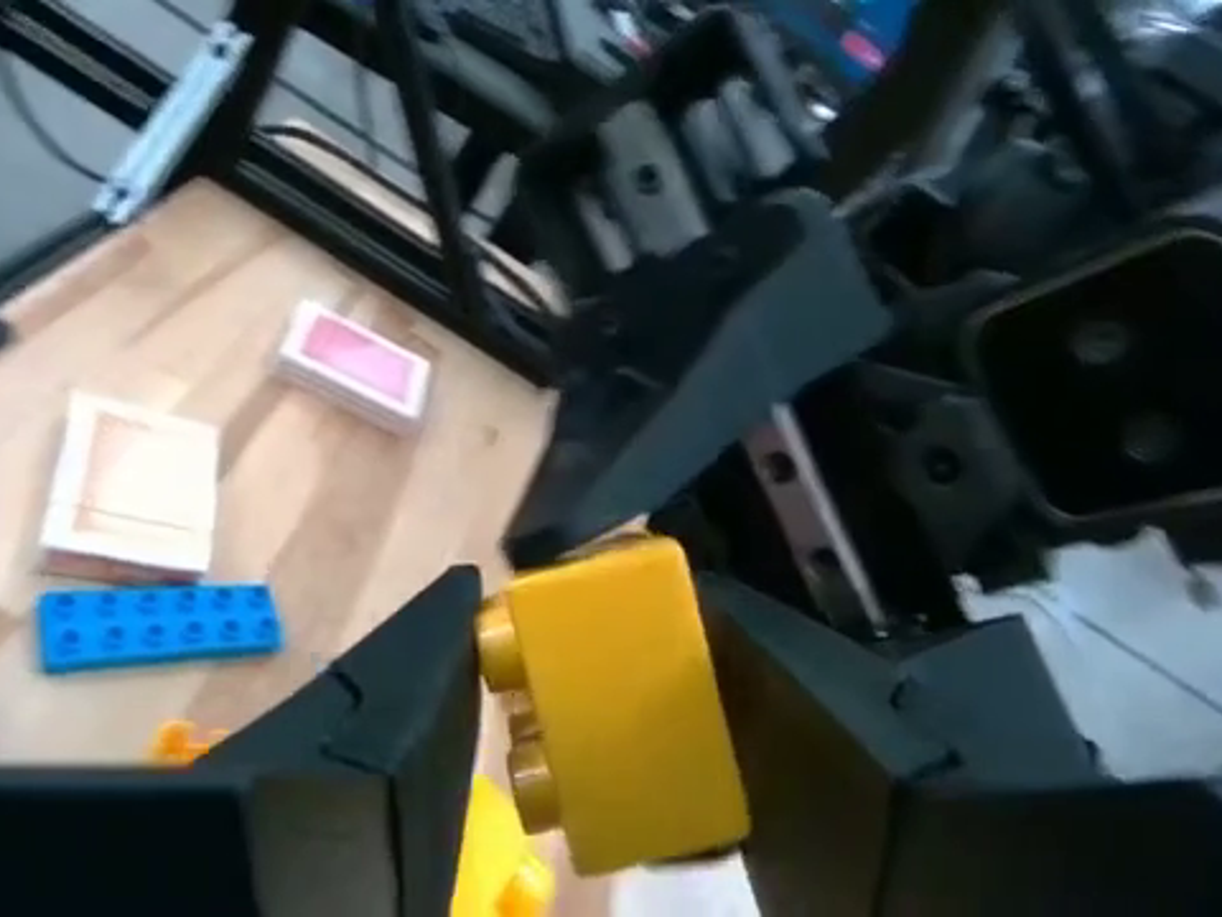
Could you tell me the width of the blue brick near <110, 627> in centimetres? Number only. 3
How long is the blue brick near <110, 627>, measured along its longest visible side in centimetres? Number only. 10
How far away does the blue brick near <110, 627> sit from the point where this was shot in centimetres? Number only. 33
